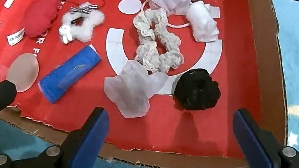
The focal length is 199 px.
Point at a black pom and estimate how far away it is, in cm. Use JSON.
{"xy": [197, 90], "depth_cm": 16.8}
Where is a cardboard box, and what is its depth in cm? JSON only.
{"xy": [265, 46], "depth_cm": 16.8}
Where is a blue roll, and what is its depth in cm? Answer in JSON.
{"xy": [70, 74], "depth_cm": 19.1}
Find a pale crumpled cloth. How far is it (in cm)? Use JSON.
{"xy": [134, 89], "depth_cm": 18.2}
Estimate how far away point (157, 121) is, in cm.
18.6
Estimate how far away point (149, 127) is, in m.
0.182
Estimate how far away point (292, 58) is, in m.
0.225
